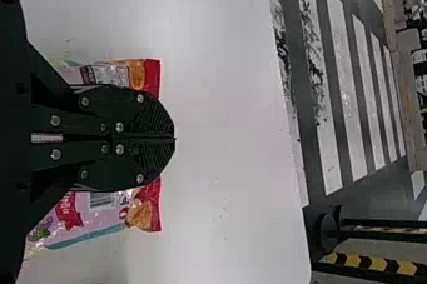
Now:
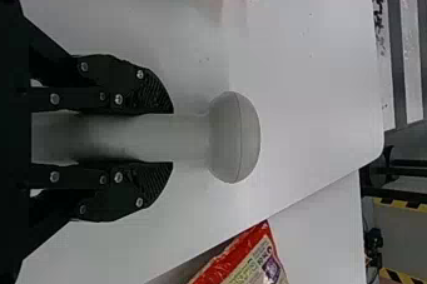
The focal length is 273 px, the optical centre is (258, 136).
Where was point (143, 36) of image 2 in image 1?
out of view
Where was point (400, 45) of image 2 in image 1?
[340, 110]
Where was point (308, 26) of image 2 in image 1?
[225, 205]
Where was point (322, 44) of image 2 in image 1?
[240, 213]
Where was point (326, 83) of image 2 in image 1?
[245, 249]
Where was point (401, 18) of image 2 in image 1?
[339, 86]
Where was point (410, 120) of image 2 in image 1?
[355, 178]
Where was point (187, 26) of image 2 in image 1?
[87, 278]
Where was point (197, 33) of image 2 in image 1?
[98, 278]
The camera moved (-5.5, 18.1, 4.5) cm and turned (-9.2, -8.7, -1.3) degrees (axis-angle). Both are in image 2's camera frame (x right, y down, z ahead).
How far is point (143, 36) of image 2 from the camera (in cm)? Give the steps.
Same point in image 1: out of view, so can't triangulate
Depth by eye: about 21.3 cm
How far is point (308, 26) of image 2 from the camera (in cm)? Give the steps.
Same point in image 1: (225, 205)
Lens distortion: small
Corrected for the turn = (225, 205) rotated by (9.2, 8.7, 1.3) degrees = (266, 159)
Parallax in y = 159 - 26 = 133 px
Pixels from centre = 159 - 136 = 23 px
Depth = (focal length * move down - pixels from centre * move ahead) / parallax = (273 * 18.1 - 23 * 4.5) / 133 = (4941.3 - 103.5) / 133 = 4837.8 / 133 = 36.4 cm
